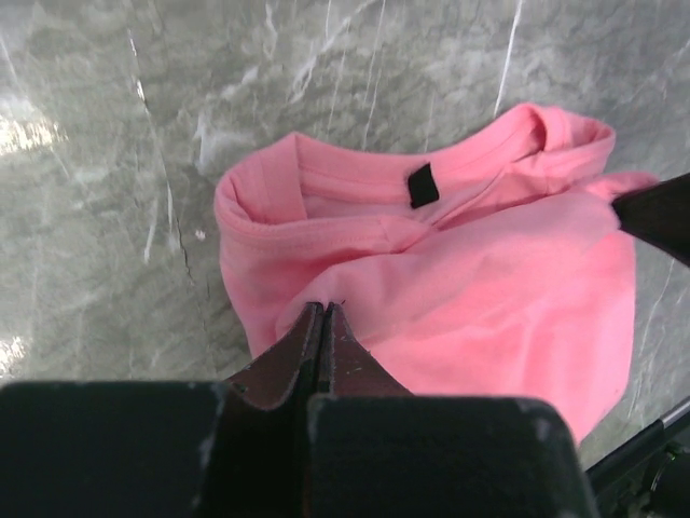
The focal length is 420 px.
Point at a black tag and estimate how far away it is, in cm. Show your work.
Location: (423, 189)
Endpoints: (416, 171), (426, 204)
Apparent size = √((426 − 416)² + (204 − 171)²) = 34 px
Real size ≈ 1.7 cm
Depth = focal length × real size ÷ apparent size = 420 × 1.7 ÷ 34 = 21.0 cm
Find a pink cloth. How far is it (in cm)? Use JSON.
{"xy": [492, 290], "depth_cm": 18.2}
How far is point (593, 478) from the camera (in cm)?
34.0
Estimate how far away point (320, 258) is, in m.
0.171
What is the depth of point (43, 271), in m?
0.146
